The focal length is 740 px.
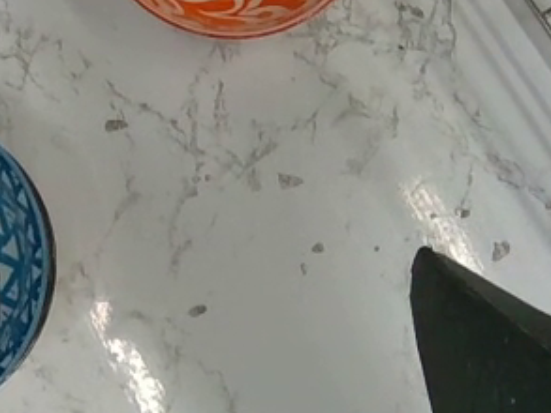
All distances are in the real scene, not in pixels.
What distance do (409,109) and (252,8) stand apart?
0.089m

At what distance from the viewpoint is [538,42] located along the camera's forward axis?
364 mm

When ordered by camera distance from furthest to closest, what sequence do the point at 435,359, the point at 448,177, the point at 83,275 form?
the point at 448,177
the point at 83,275
the point at 435,359

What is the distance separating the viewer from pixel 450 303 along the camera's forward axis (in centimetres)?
12.9

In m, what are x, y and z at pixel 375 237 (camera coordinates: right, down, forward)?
(0.046, 0.014, 0.350)

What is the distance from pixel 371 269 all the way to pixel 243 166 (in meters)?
0.076

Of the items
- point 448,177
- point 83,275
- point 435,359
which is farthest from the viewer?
point 448,177

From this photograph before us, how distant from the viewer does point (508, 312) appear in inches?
4.40

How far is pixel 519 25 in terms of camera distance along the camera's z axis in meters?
0.364

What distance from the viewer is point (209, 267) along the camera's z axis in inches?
13.41

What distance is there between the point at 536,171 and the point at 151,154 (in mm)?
182

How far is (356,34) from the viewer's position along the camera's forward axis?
354mm

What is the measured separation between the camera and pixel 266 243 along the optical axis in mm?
344

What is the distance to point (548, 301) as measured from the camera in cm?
35.8

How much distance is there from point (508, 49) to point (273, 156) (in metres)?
0.125

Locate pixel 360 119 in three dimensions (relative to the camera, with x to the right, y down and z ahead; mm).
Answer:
(39, -41, 352)

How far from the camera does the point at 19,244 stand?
0.275m

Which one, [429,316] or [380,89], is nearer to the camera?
[429,316]

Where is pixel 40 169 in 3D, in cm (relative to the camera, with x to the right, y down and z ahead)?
(-10.9, -1.7, 33.4)

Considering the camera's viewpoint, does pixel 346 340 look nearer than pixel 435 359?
No

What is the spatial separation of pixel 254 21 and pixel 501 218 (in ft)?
0.489

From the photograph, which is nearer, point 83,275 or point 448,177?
point 83,275

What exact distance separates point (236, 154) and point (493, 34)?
138mm
